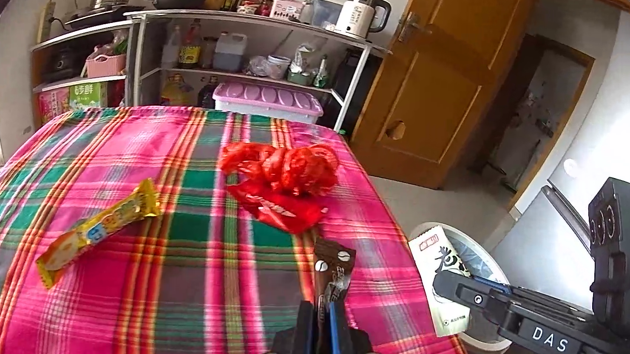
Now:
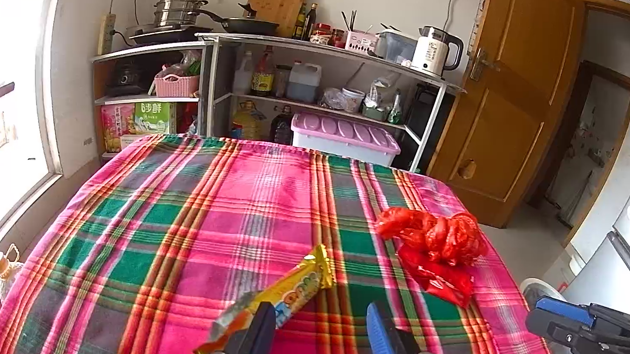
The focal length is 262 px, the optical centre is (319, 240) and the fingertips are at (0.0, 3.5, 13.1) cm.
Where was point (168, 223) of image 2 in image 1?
[55, 181]
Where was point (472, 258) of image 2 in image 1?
[318, 186]
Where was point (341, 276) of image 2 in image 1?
[171, 207]
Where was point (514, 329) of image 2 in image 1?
[376, 264]
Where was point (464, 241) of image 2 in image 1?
[301, 167]
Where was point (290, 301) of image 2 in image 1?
[107, 223]
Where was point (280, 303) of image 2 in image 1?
[98, 225]
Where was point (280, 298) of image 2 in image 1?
[98, 221]
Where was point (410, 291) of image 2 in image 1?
[237, 219]
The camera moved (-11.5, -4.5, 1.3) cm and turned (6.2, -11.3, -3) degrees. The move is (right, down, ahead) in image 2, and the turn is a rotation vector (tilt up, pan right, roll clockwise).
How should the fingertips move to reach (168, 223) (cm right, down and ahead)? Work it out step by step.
Match in image 1: (55, 181)
Lens distortion: too large to triangulate
Depth ≈ 23.0 cm
Right of the camera ≈ -15.2 cm
Down from the camera ≈ -1.7 cm
From the fingertips = (right, down, depth) - fingertips = (-15.2, -1.7, 23.0) - (0.0, 3.5, 13.1) = (-15.2, -5.2, 9.9) cm
Between the fingers? no
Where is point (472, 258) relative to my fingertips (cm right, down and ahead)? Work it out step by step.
Match in image 1: (318, 186)
Lens distortion: too large to triangulate
Depth ≈ 25.5 cm
Right of the camera ≈ 16.9 cm
Down from the camera ≈ 1.9 cm
From the fingertips = (right, down, depth) - fingertips = (16.9, 1.9, 25.5) - (0.0, 3.5, 13.1) = (16.9, -1.6, 12.4) cm
Between the fingers? no
